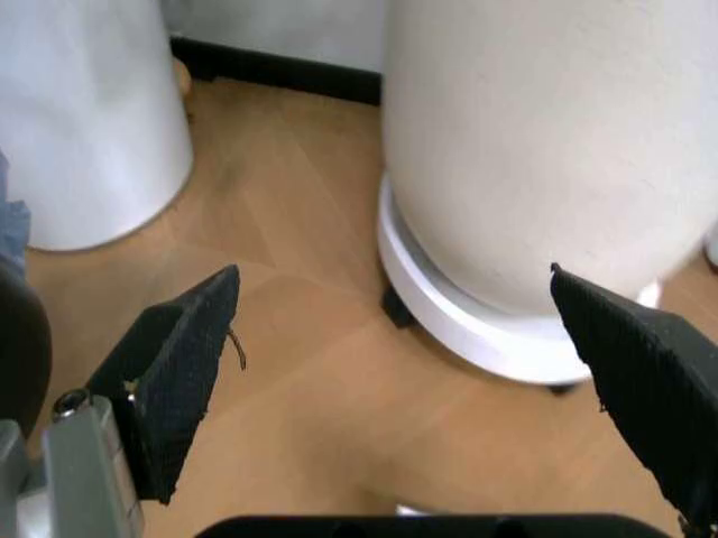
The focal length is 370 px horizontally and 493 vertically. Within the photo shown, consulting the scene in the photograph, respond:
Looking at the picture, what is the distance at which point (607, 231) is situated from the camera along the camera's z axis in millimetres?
298

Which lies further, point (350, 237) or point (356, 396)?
point (350, 237)

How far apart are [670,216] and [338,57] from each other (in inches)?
28.45

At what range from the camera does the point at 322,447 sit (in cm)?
45.9

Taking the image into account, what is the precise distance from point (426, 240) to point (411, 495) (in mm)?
232

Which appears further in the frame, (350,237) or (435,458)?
(350,237)

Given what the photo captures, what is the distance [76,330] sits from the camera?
0.538m

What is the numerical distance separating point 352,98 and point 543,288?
64.3 centimetres

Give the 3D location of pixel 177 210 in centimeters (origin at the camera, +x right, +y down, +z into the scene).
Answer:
(-33.3, -8.5, 67.4)

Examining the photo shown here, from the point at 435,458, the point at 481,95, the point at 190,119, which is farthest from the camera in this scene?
the point at 190,119

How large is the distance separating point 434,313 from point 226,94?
0.698 metres

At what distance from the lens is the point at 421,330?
0.551 m

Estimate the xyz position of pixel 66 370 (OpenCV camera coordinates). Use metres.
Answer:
(-0.410, 0.107, 0.505)

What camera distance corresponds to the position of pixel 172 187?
0.665 metres

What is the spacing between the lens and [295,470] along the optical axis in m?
0.445

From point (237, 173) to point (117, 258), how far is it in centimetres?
24.5

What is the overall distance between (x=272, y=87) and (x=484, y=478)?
31.37 inches

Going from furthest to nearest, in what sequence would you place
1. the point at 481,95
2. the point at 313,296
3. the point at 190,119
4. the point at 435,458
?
the point at 190,119, the point at 313,296, the point at 435,458, the point at 481,95

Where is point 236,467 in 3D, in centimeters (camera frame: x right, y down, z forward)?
(-14.8, 18.4, 44.4)

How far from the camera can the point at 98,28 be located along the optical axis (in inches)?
18.63

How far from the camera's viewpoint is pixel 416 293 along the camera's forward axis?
0.474 m

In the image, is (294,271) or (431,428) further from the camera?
(294,271)

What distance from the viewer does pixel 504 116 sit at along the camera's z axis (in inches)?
11.41
